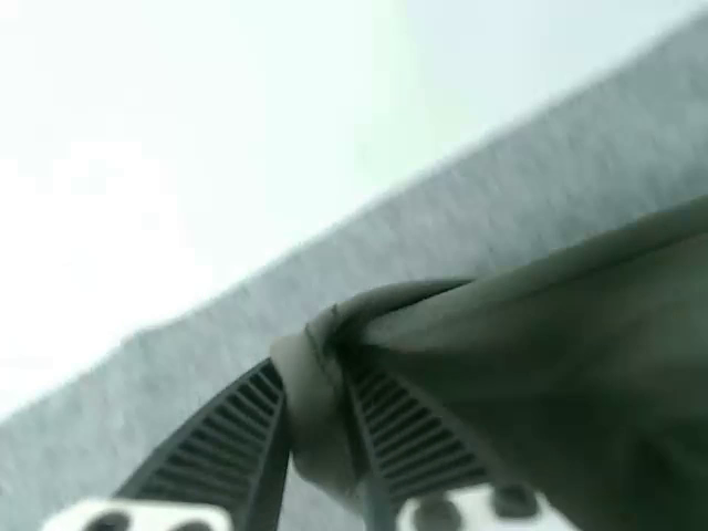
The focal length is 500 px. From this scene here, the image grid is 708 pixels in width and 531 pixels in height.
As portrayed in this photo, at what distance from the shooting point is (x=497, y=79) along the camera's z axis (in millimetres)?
319

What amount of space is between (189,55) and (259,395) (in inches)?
11.03

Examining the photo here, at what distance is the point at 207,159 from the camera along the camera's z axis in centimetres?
33.4

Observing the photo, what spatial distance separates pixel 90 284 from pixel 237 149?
0.14 m

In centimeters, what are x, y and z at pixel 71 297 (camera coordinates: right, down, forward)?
(-19.9, 2.1, 35.5)

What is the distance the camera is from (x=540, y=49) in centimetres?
31.5

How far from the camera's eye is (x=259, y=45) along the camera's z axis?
0.32 meters

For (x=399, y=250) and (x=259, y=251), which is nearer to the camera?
(x=399, y=250)

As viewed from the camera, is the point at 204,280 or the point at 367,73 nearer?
the point at 367,73

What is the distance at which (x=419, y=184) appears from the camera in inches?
13.22

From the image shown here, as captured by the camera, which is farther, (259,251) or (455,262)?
(259,251)

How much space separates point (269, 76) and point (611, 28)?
0.708 ft

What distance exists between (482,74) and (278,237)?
171mm

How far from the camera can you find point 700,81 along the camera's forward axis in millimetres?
289

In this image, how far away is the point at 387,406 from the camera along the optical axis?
0.346ft

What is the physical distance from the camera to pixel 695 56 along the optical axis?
0.30 m

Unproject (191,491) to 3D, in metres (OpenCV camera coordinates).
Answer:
(-0.026, 0.036, 0.081)

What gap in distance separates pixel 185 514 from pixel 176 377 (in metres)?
0.28

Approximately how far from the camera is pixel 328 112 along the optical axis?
32.3 centimetres

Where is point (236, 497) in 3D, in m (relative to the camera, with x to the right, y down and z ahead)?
(-0.019, 0.038, 0.082)

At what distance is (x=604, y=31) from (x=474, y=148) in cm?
10.4
